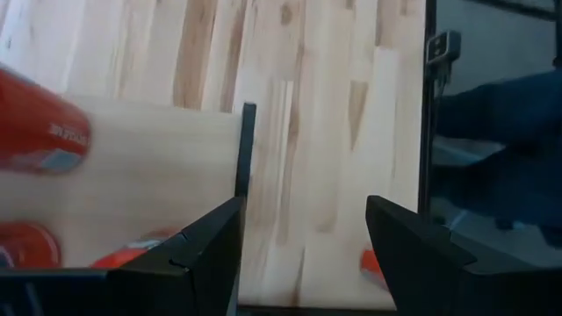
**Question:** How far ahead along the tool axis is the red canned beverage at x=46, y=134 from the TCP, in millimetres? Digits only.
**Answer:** 78

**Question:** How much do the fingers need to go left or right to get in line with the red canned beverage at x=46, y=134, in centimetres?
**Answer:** 16 left

